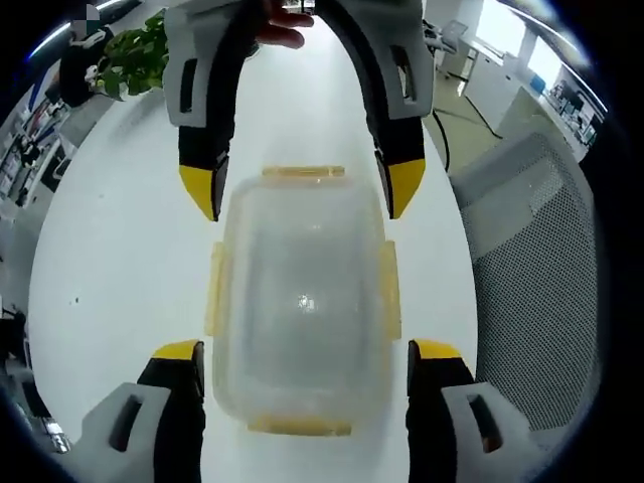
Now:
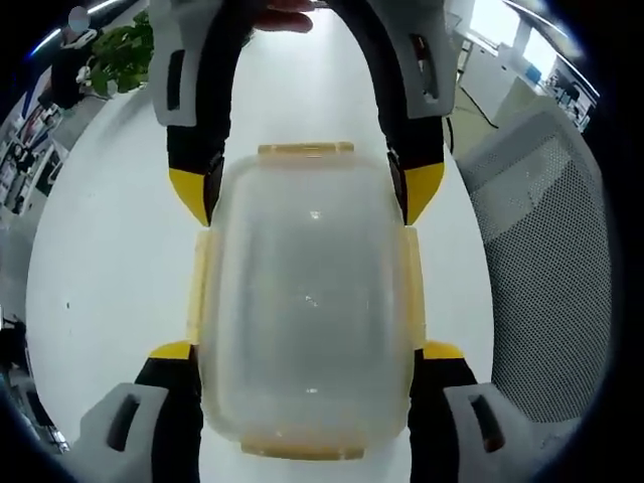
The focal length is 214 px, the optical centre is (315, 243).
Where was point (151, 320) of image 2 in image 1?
[162, 317]
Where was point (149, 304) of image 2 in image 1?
[160, 302]
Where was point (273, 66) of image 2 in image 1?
[280, 78]
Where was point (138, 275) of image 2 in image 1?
[149, 275]
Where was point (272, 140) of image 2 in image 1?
[278, 155]
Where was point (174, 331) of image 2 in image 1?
[184, 328]
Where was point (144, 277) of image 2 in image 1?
[156, 277]
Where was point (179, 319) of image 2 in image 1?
[189, 317]
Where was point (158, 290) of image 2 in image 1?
[169, 290]
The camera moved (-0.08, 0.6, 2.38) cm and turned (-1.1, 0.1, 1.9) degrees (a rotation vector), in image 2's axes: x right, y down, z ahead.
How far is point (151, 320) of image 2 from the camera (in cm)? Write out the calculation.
Same point in image 1: (162, 317)
Lens distortion: too large to triangulate
Depth ≈ 16.3 cm
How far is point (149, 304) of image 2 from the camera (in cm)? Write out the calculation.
Same point in image 1: (160, 302)
Lens distortion: too large to triangulate
Depth ≈ 16.9 cm
